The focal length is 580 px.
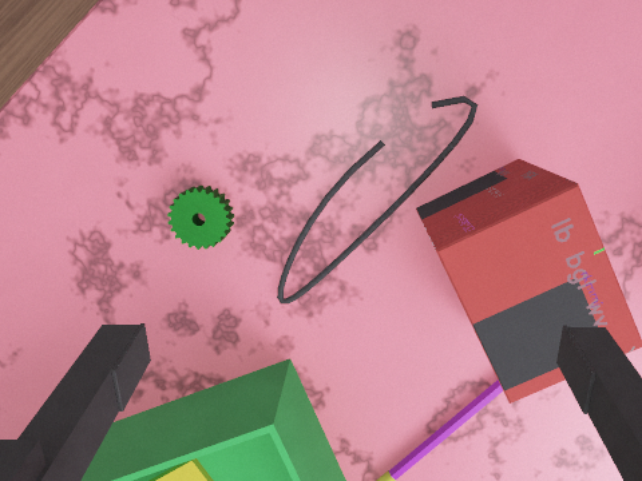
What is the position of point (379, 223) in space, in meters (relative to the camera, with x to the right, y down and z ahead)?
(0.030, -0.008, 0.293)

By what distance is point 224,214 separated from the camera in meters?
0.288

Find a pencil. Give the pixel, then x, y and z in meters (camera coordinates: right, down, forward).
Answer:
(443, 433), at (0.067, 0.106, 0.316)

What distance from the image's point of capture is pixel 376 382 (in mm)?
318

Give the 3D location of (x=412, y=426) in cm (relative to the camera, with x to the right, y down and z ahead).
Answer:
(5.2, 10.5, 32.4)

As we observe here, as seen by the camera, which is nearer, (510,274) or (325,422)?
(510,274)

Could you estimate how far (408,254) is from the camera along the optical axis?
0.299 metres

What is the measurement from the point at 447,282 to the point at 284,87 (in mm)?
129

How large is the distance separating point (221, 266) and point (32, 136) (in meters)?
0.112

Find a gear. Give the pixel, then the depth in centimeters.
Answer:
(191, 221), 29.0 centimeters

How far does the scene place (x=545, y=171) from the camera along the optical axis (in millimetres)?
239

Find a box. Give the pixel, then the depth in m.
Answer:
(527,270), 0.213 m

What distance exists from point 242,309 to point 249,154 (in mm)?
83

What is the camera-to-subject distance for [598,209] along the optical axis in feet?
0.941

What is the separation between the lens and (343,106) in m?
0.283

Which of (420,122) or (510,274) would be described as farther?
(420,122)

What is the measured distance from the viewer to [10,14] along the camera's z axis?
3.818ft

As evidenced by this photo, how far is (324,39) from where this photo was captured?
0.904ft

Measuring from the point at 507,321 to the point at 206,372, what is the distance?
17.5 cm
